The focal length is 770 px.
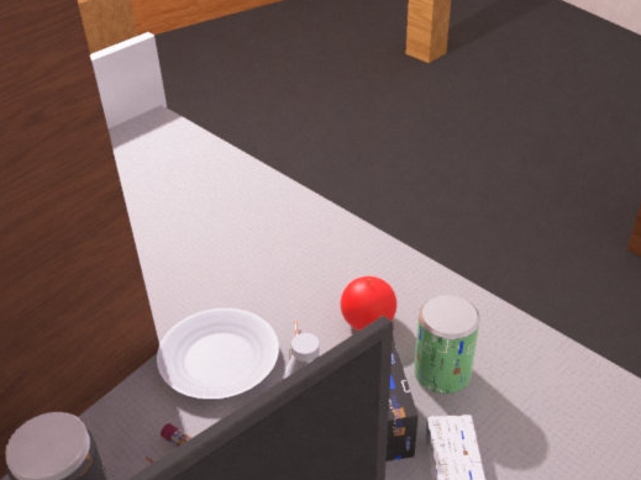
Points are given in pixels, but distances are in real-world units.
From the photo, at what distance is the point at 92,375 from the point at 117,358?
0.041m

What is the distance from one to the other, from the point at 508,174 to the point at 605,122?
1.664 feet

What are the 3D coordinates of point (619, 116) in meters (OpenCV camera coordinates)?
(1.072, -0.442, 2.753)

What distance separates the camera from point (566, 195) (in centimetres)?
239.5

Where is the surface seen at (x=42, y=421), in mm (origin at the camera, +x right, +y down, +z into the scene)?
(-288, 188, 793)

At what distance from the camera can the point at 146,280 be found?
114.8 centimetres

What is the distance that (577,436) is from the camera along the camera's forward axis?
0.913 metres

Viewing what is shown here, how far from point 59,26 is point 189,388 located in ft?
1.519

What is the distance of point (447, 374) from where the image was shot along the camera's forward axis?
36.97 inches

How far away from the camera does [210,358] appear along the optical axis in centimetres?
102.0

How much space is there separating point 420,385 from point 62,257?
46.5 centimetres

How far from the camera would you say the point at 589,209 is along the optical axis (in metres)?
2.339

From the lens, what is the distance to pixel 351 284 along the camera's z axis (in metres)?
1.036

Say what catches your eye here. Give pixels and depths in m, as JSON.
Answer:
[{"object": "jar", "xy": [54, 468], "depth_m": 0.749}, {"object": "plate", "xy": [217, 353], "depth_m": 1.026}]

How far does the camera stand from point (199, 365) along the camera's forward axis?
3.314ft
